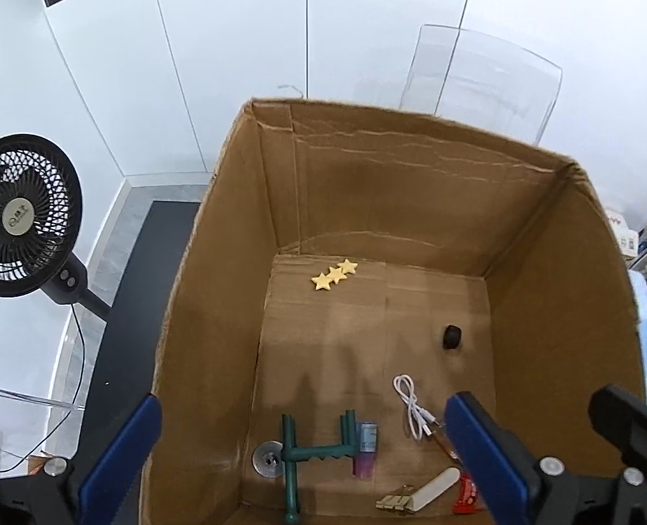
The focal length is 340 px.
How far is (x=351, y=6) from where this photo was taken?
0.713 meters

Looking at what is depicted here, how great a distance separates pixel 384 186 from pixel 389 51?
0.775 m

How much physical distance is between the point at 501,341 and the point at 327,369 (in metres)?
0.190

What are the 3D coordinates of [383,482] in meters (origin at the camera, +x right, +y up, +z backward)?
(0.060, -0.205, -0.271)

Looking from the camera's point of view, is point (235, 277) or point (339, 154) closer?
point (235, 277)

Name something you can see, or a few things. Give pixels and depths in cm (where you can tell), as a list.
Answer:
- open cardboard box [213,328]: 19.3 cm
- black fan [16,217]: 30.6 cm
- white cable [413,410]
- yellow star clip [335,274]: 37.2 cm
- green hook rack [315,453]: 23.2 cm

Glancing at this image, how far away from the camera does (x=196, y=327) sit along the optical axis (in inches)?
6.61

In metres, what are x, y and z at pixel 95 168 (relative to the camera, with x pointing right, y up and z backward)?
(-0.902, 0.405, -1.110)

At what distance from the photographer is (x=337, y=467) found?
0.278m

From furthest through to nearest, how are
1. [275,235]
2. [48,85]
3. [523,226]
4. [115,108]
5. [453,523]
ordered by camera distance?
[115,108] → [48,85] → [275,235] → [523,226] → [453,523]

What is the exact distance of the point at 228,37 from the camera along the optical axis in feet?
2.624

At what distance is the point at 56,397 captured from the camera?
0.899 meters

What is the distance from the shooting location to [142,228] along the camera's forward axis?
16.65 inches

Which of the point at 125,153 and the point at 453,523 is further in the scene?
the point at 125,153

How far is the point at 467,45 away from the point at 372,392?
863 mm

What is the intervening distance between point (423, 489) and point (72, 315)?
1.286 m

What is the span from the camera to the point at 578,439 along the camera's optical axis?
17.0cm

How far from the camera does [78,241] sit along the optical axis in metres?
1.088
